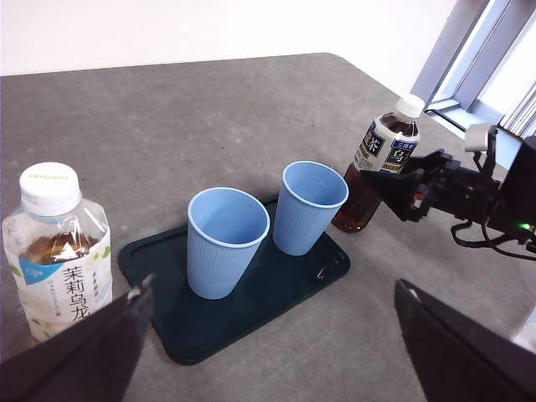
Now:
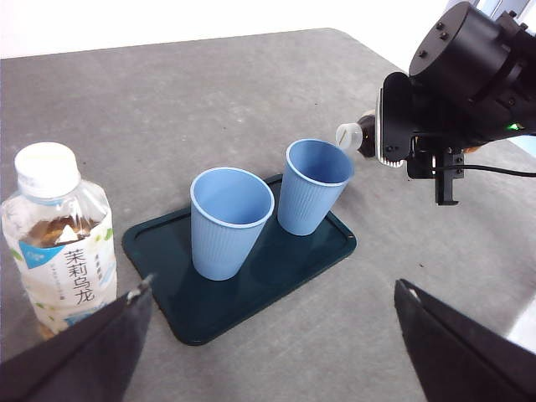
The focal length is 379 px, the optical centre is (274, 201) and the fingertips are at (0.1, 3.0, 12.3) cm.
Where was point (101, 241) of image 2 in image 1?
[99, 259]
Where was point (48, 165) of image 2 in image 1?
[52, 184]
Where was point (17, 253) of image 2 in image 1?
[16, 269]
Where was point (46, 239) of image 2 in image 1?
[46, 256]
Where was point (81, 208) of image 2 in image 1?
[81, 227]
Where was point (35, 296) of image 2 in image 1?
[31, 311]
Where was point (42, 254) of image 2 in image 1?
[41, 270]
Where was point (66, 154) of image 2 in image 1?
[69, 174]
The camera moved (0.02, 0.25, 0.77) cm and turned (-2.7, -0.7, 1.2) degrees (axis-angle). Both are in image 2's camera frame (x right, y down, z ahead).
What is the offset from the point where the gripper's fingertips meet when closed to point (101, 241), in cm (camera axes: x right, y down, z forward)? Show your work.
Match in image 1: (99, 259)
Lens distortion: small
Corrected for the turn = (99, 259) rotated by (2.7, 0.7, -1.2) degrees = (107, 244)
Disparity in x = 107 - 101 = 6 px, too small to triangulate
Depth ~ 25.1 cm
Right of the camera ~ -11.3 cm
Down from the camera ~ 2.6 cm
From the fingertips = (right, down, depth) - fingertips = (-11.3, 2.6, 25.1) - (0.1, 3.0, 12.3) = (-11.4, -0.4, 12.8) cm
Is that point where the fingertips would close? no
